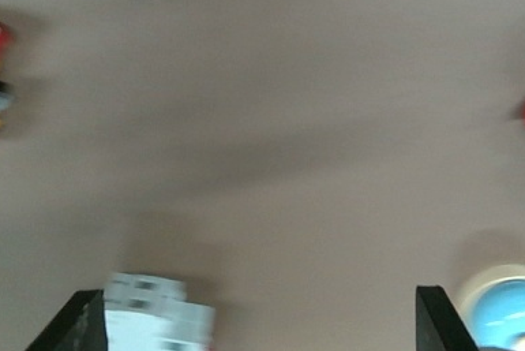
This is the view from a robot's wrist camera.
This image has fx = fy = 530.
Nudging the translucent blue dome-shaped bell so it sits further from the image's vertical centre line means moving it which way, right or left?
Right.
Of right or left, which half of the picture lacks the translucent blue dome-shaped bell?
Left.
